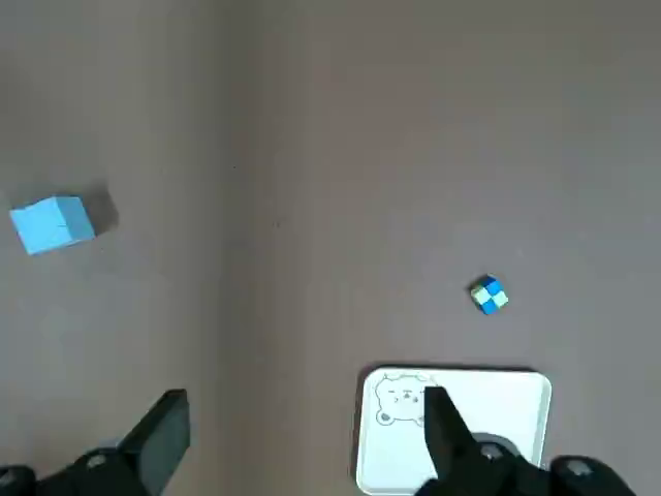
> Find a blue foam block and give the pixel. Answer "None" if you can't see it.
(53, 224)
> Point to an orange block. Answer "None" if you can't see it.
None
